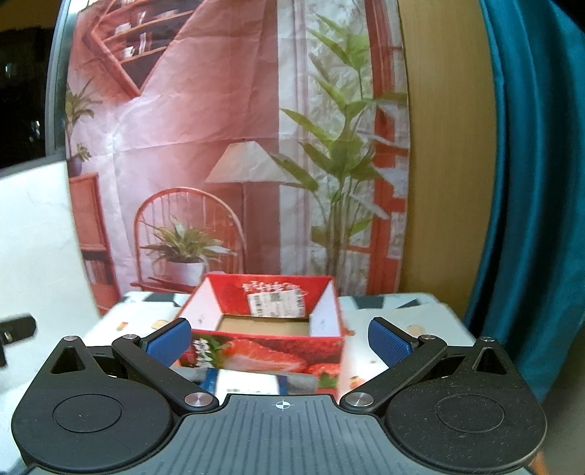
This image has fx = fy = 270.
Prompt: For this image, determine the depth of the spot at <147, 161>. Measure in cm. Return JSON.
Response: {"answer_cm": 77.5}

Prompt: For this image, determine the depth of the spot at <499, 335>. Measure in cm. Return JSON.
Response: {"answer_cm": 44.4}

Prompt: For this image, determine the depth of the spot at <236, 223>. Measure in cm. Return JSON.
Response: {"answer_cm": 82.8}

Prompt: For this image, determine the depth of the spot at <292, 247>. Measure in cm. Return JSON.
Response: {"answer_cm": 84.9}

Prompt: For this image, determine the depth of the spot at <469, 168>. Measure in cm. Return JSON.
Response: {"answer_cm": 61.3}

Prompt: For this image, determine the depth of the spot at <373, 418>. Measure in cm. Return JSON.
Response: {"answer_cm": 5.0}

